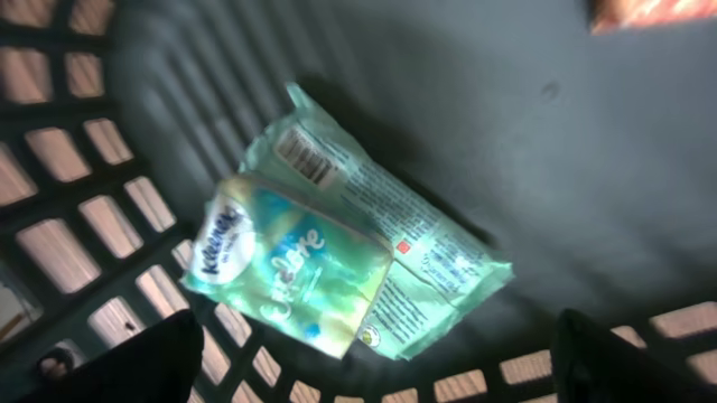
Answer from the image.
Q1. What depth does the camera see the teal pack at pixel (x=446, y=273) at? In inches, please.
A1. approx. 6.5 in

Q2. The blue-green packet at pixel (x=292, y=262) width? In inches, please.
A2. approx. 2.8 in

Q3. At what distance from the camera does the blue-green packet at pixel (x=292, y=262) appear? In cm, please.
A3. approx. 13.6 cm

